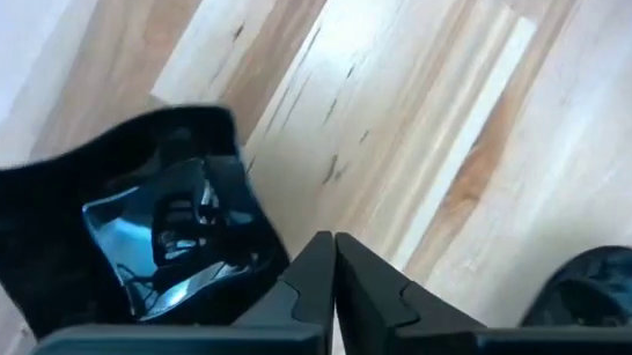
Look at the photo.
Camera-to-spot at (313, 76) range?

16.0 cm

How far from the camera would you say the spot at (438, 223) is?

17.1 cm

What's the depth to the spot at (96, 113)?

14.8 cm

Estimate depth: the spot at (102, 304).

14.3 cm

